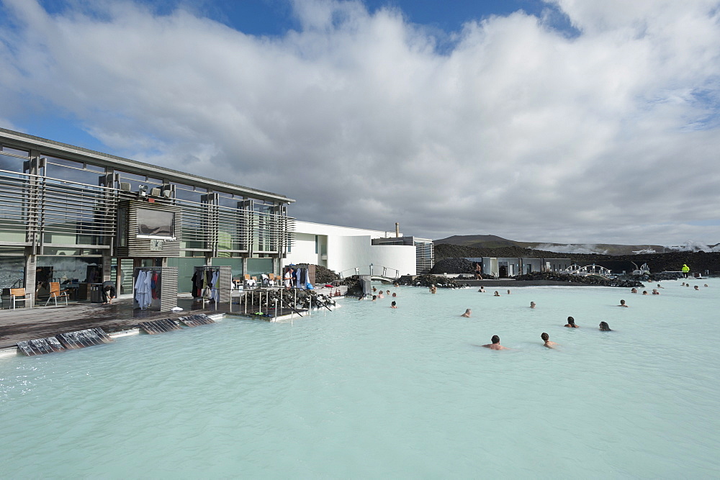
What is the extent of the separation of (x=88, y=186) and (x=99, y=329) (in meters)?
8.27

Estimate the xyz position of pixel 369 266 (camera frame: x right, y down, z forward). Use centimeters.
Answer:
(104, 284, 3647)

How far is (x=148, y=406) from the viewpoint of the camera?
5680 millimetres

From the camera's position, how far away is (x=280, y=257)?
2588cm

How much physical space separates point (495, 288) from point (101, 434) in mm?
31744

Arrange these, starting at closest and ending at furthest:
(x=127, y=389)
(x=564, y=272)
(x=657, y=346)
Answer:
(x=127, y=389) → (x=657, y=346) → (x=564, y=272)

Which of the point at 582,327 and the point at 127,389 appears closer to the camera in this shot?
the point at 127,389

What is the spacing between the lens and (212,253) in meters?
20.2

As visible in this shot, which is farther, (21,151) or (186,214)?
(186,214)

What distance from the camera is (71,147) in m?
14.1

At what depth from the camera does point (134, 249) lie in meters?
15.1

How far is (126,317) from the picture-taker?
37.3ft

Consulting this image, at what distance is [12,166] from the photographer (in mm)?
12789

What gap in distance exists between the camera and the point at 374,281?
35.7 m

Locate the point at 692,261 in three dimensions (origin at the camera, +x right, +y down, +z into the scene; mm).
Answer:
(63627, 4136, 65438)

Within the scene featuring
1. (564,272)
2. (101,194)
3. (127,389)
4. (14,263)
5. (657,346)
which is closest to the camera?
(127,389)

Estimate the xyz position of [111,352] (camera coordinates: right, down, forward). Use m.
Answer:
(-6.11, 2.78, 8.40)

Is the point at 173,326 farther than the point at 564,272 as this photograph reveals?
No

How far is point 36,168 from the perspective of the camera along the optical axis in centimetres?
1320

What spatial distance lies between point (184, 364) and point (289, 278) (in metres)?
11.0

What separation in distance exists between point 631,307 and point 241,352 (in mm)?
22468

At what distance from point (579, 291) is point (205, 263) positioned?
30.5 m

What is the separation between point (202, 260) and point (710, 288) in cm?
4812
